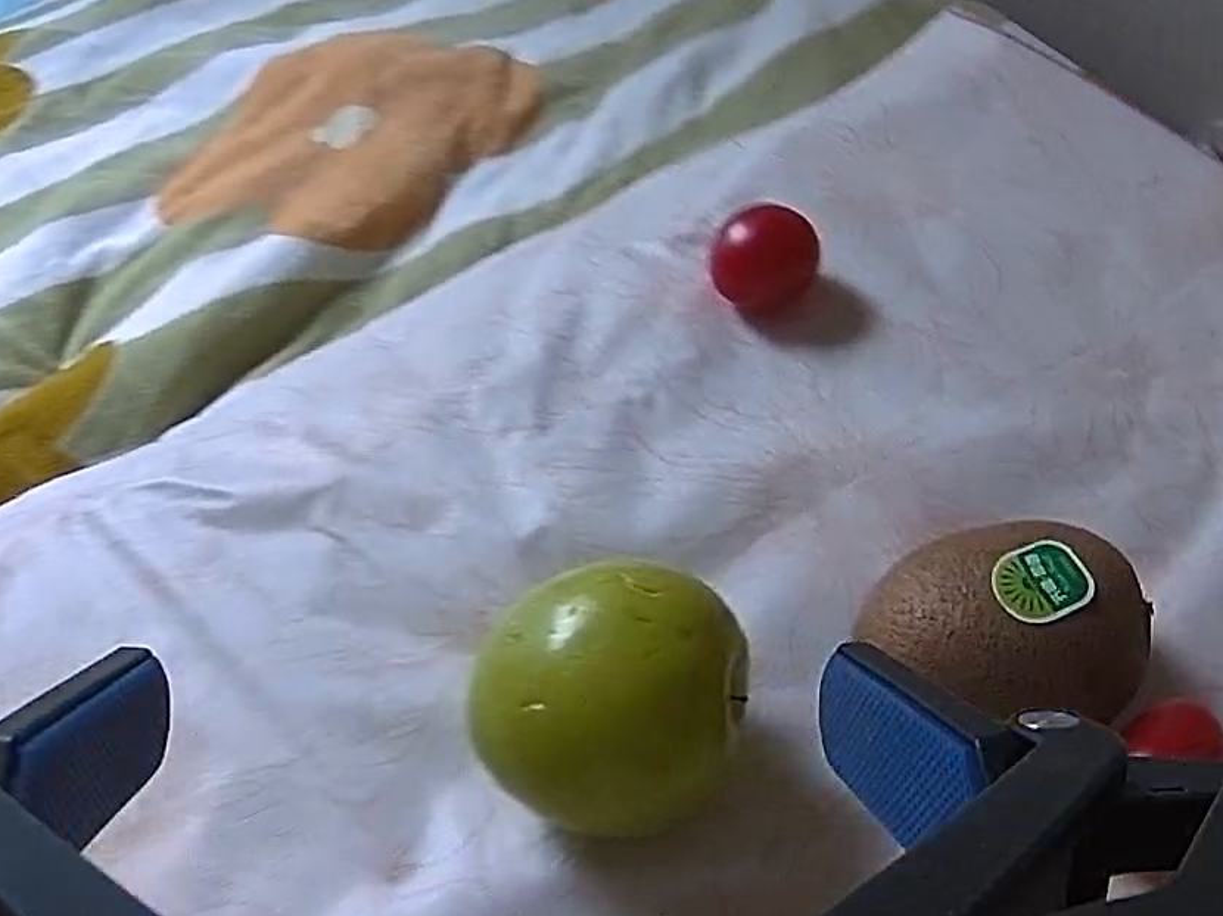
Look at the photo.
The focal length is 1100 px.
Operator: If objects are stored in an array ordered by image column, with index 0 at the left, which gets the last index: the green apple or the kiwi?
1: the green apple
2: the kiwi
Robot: 2
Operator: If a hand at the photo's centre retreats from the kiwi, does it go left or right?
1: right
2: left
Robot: 2
